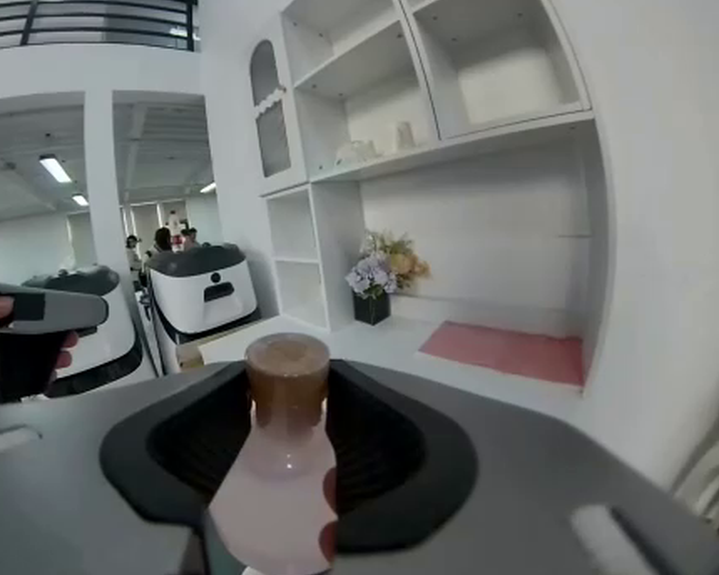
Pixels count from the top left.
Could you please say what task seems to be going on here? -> The gripper seems to be holding or handling a brown-topped, pinkish object near the counter.
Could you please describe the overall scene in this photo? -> The view looks over a grey and black gripper towards a white shelving unit set against a white wall. Flowers in a dark pot and a flat reddish sheet sit on its counter, with a few small items on a shelf above. On the left are rounded white and dark machines, and people can be seen in the background.
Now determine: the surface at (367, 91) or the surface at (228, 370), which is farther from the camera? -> The surface at (367, 91)
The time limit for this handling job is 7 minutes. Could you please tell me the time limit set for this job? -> 7 minutes
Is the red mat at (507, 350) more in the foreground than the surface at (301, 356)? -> No
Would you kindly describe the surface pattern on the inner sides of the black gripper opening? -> The inner sides of the black opening have a ribbed pattern of fine ridges.
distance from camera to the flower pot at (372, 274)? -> ~753 mm
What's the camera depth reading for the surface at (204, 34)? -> ~1172 mm
